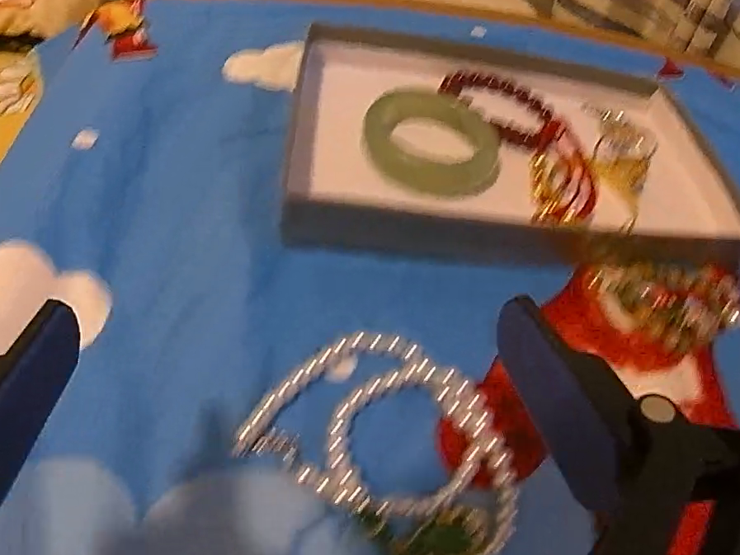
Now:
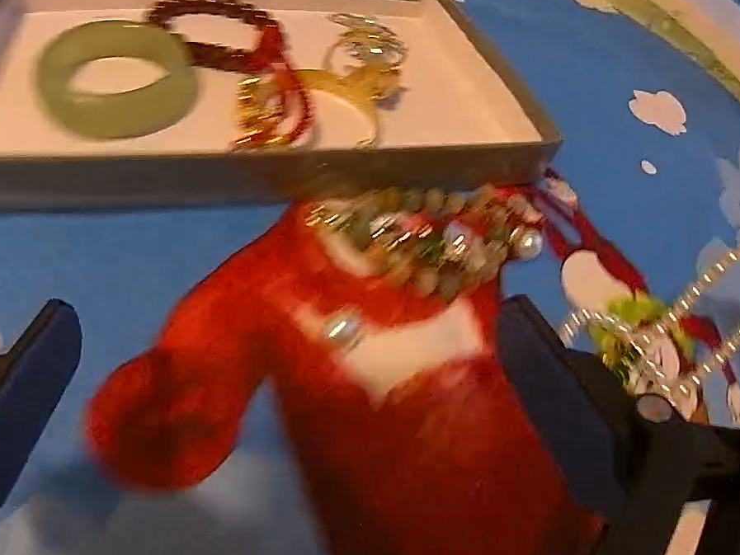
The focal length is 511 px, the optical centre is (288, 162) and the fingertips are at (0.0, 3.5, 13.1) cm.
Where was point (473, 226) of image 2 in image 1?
[702, 300]
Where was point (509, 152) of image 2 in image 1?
[724, 243]
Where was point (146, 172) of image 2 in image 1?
[464, 230]
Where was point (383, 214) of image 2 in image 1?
[643, 283]
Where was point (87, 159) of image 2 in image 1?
[424, 214]
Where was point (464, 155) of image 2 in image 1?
[694, 242]
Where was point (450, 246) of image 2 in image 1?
[689, 314]
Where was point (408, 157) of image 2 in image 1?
[655, 239]
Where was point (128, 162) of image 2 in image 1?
[456, 221]
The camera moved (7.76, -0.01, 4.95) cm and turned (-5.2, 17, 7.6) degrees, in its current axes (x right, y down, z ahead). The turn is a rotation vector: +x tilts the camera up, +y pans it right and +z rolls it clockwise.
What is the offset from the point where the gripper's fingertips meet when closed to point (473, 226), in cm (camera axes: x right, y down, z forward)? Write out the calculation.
Match in image 1: (702, 300)
Lens distortion: too large to triangulate
Depth by eye ~ 21.8 cm
Right of the camera ~ 8.3 cm
Down from the camera ~ 2.9 cm
From the fingertips = (right, down, depth) - fingertips = (8.3, 2.9, 21.8) - (0.0, 3.5, 13.1) = (8.3, -0.6, 8.7) cm
Between the fingers? no
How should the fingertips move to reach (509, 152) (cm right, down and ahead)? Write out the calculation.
Match in image 1: (724, 243)
Lens distortion: too large to triangulate
Depth by eye ~ 22.2 cm
Right of the camera ~ 10.3 cm
Down from the camera ~ -0.5 cm
From the fingertips = (right, down, depth) - fingertips = (10.3, -0.5, 22.2) - (0.0, 3.5, 13.1) = (10.3, -4.0, 9.1) cm
Between the fingers? no
